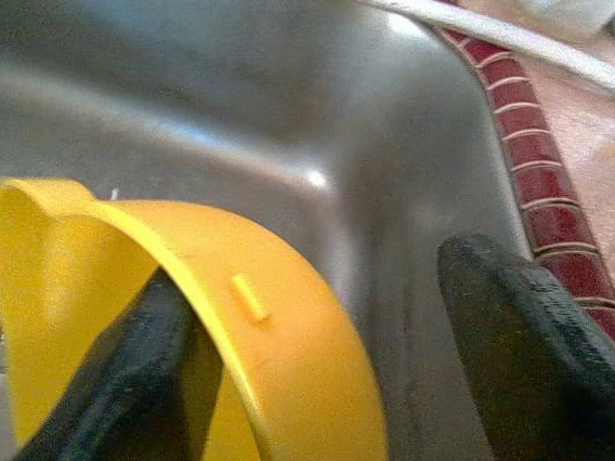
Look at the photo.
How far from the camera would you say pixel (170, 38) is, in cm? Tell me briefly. The distance between the lens and pixel (170, 38) is 24.6 cm.
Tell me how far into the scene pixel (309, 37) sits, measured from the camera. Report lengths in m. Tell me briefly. Looking through the camera, pixel (309, 37) is about 0.234 m away.
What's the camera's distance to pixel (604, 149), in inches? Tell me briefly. Pixel (604, 149) sits 7.6 in from the camera.
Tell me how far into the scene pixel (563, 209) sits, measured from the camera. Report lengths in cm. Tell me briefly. The range from the camera to pixel (563, 209) is 15.9 cm.
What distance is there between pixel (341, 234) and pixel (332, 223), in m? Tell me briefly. The direct distance between pixel (341, 234) and pixel (332, 223) works out to 0.010 m.
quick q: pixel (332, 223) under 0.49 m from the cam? Yes
